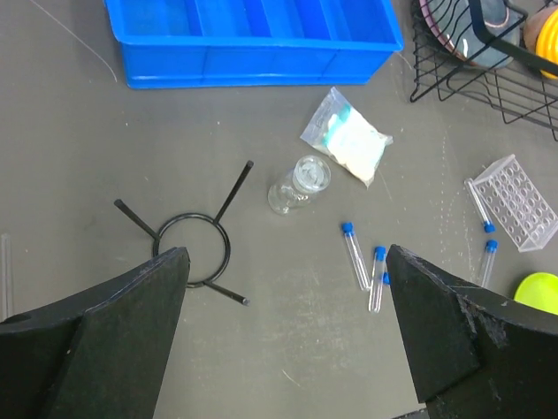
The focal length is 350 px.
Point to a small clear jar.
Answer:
(299, 183)

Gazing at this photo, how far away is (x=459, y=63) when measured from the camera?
1.929 feet

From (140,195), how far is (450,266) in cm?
41.8

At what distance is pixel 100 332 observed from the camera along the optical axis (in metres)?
0.082

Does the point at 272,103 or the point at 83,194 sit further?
the point at 272,103

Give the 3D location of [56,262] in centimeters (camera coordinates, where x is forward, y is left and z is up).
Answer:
(33.4, 21.6, -5.2)

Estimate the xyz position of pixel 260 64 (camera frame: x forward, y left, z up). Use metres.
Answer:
(0.419, 0.022, 0.177)

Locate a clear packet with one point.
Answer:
(346,139)

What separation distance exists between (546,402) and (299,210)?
372 millimetres

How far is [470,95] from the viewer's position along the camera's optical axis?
58.4cm

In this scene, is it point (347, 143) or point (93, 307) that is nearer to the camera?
point (93, 307)

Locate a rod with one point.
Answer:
(233,192)

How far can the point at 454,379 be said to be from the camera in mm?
88

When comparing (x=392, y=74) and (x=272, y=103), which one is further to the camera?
(x=392, y=74)

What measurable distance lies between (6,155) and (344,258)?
0.383 meters

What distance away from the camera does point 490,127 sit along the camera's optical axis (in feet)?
1.912

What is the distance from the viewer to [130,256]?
35.6 cm

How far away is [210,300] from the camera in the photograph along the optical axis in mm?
370

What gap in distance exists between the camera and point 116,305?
8.9 centimetres

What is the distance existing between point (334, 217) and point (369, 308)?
0.399ft
